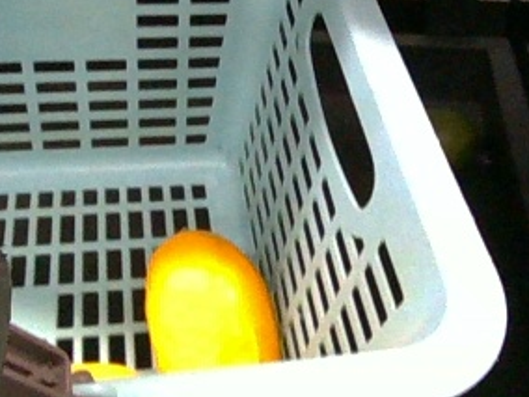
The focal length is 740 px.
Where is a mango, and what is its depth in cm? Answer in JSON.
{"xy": [211, 299], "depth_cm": 36.5}
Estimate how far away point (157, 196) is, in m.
0.47
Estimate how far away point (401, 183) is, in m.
0.26
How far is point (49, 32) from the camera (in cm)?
41.8
